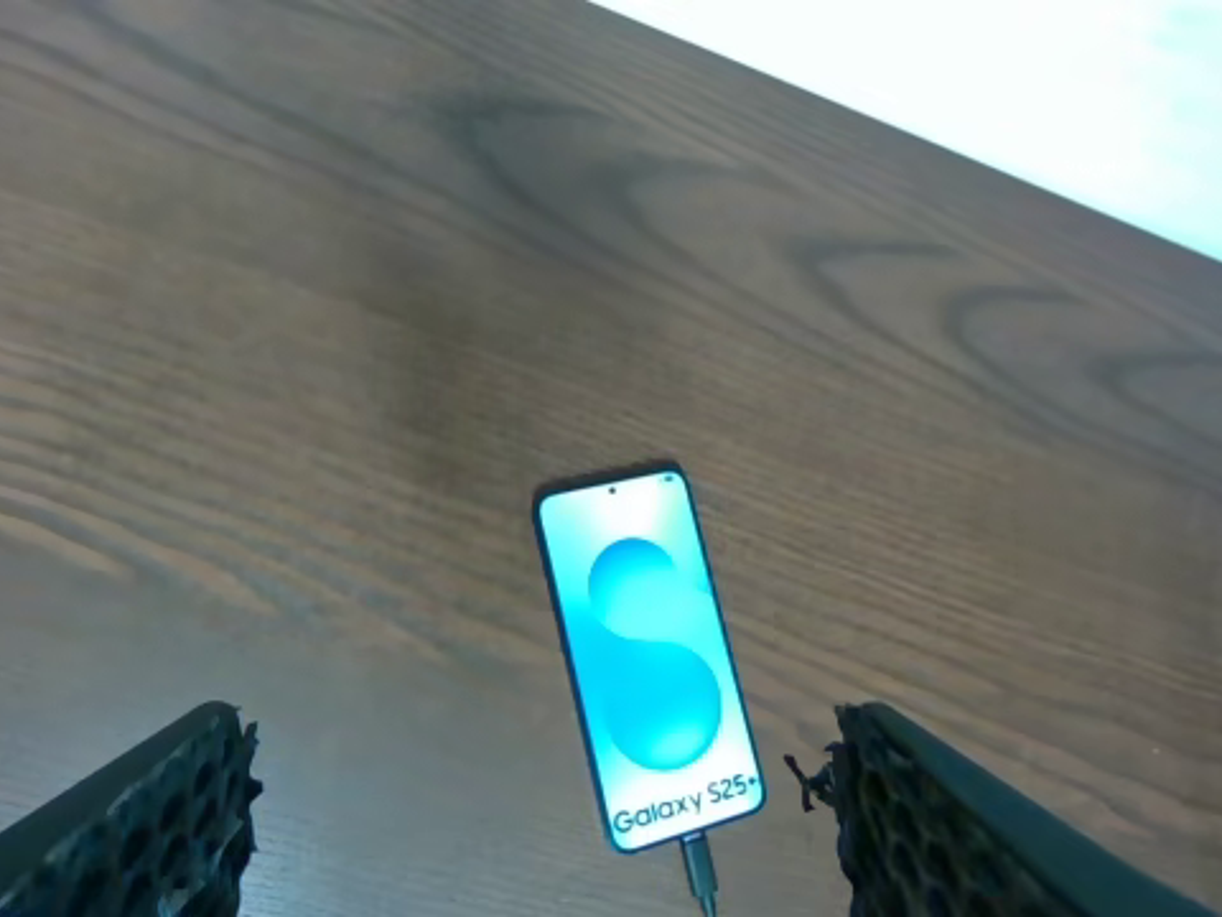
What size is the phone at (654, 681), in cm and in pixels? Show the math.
Actual span ≈ 16.0 cm
Edge pixels: (605, 472), (690, 831)
Apparent span = √((690 - 605)² + (831 - 472)²) = 369 px
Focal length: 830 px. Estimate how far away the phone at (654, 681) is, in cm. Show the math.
Depth = focal length × actual span / apparent span = 830 × 16.0 / 369 = 36.0 cm
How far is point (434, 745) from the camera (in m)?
0.344
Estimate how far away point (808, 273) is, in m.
0.439
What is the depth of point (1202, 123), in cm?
42.7
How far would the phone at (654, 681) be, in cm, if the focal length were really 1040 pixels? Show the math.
Depth = focal length × actual span / apparent span = 1040 × 16.0 / 369 = 45.1 cm
